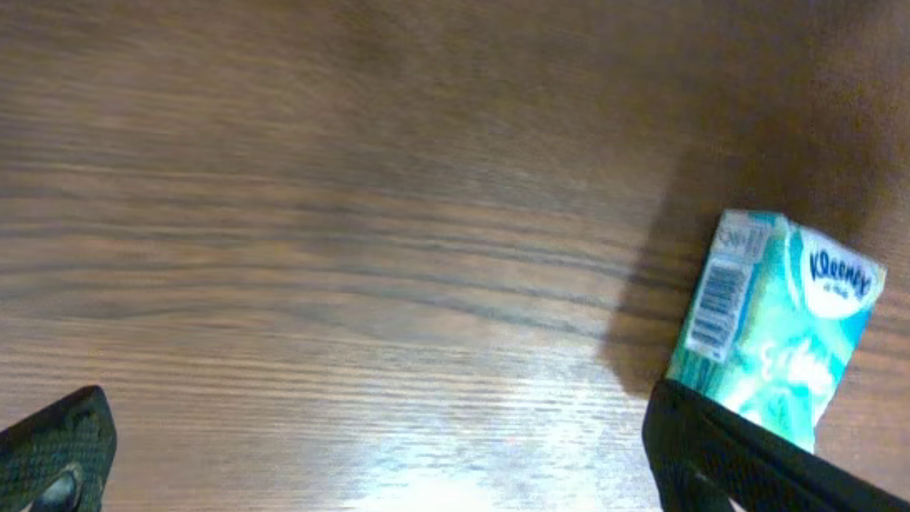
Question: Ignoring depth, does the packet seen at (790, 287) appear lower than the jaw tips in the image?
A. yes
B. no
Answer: B. no

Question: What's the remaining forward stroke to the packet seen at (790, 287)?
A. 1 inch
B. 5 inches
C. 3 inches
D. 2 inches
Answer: C. 3 inches

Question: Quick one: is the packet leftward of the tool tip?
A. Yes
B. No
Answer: B. No

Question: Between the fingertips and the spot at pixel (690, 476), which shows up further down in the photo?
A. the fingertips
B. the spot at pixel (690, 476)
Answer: B. the spot at pixel (690, 476)

